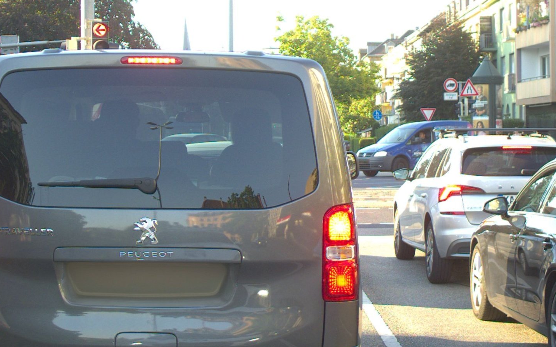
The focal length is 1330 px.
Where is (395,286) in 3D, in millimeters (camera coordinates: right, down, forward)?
(1210, 1152, 13689)

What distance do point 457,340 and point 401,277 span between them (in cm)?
431

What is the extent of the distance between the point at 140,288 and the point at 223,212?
465 millimetres

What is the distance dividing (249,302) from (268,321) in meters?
0.12

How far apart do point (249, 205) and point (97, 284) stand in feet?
2.36

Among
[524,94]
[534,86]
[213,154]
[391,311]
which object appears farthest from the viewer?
[524,94]

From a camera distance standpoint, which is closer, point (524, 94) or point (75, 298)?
point (75, 298)

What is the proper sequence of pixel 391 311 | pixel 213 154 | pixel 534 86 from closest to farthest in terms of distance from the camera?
pixel 213 154
pixel 391 311
pixel 534 86

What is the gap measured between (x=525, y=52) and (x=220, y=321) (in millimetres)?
69866

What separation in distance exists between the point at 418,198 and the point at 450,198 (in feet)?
5.73

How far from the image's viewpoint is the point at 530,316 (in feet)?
30.3

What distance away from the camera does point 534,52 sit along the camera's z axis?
73526 mm

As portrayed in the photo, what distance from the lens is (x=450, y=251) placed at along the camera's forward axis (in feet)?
43.8

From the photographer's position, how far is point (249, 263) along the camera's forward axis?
549 cm

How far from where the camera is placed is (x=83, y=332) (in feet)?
18.0

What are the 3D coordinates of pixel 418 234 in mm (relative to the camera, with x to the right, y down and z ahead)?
(1651, 718, 15680)

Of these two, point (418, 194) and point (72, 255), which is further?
point (418, 194)

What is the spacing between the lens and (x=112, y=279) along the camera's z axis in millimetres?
5490

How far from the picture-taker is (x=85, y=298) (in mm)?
5523

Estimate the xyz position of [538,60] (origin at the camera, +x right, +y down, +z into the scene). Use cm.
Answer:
(1441, -621, 7361)

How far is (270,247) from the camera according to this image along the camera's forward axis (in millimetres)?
5479

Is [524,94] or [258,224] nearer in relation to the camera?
[258,224]

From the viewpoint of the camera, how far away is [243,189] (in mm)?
5571
